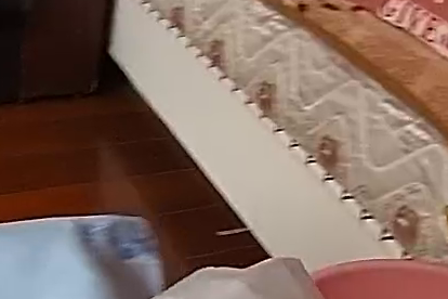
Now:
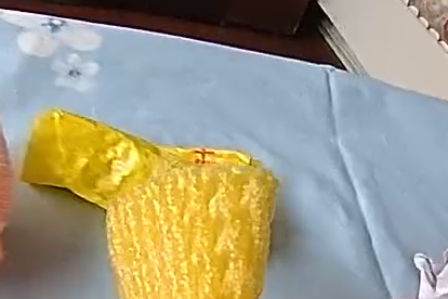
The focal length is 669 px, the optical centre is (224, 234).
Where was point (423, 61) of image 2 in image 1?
[202, 91]
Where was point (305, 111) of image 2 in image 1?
out of view
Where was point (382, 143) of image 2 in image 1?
out of view
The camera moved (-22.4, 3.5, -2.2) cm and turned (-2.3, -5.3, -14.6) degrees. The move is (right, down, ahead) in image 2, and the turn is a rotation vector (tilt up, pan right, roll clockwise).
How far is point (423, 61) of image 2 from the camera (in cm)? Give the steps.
Match in image 1: (202, 91)
Lens distortion: too large to triangulate
Depth: about 112.9 cm
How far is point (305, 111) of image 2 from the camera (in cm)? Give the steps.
Match in image 1: out of view, so can't triangulate
Depth: about 34.2 cm
